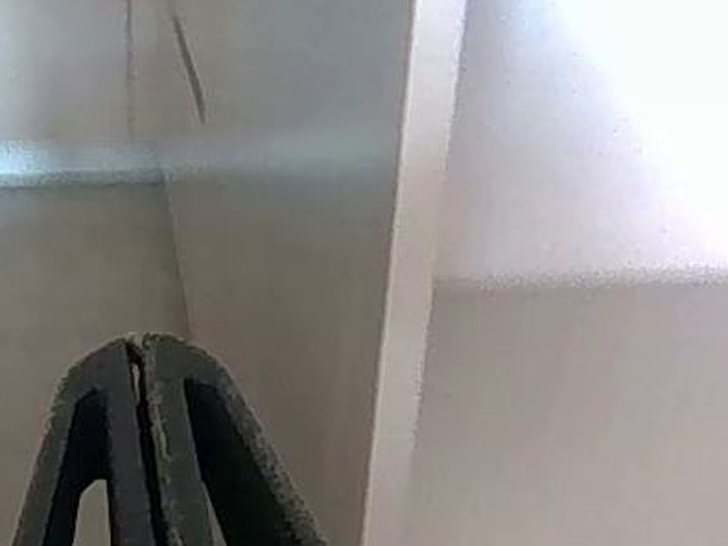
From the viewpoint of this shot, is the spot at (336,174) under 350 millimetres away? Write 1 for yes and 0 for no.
0

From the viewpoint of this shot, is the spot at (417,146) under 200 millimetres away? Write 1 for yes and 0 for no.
0

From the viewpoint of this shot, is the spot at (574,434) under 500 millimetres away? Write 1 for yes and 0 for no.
0

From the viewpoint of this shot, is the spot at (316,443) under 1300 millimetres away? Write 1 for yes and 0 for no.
1

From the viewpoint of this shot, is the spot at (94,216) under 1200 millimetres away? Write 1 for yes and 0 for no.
0

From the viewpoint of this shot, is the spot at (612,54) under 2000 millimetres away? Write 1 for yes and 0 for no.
1

